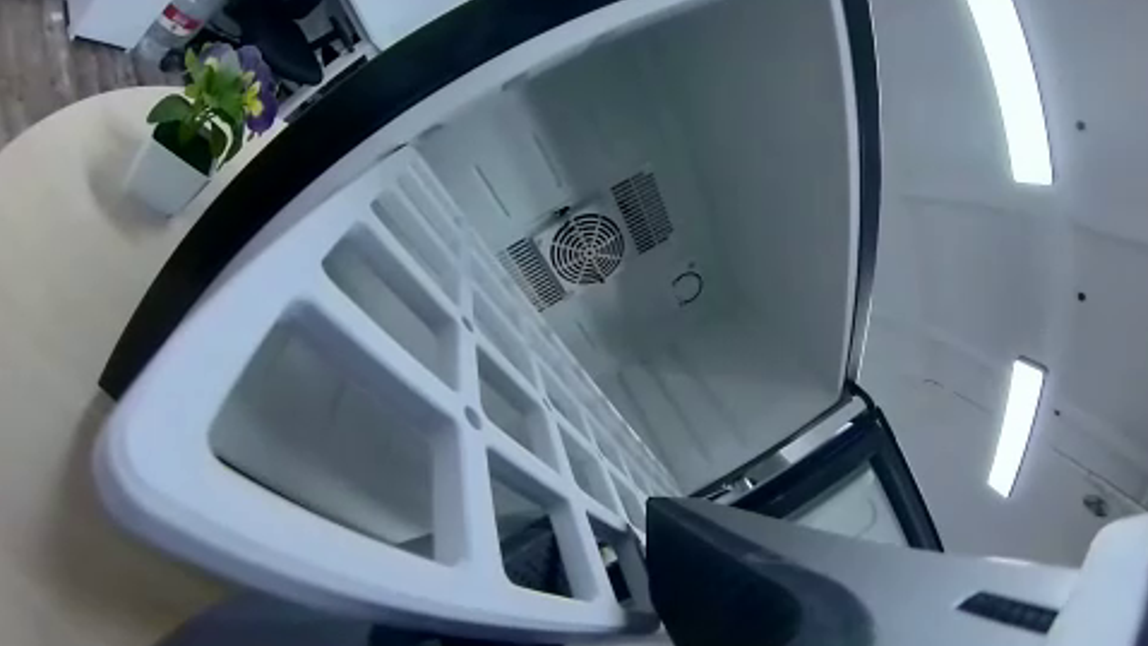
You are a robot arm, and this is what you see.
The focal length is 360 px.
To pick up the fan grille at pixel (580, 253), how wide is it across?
I'd estimate 8 centimetres.

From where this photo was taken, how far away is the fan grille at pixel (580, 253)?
I'd say 38 centimetres.

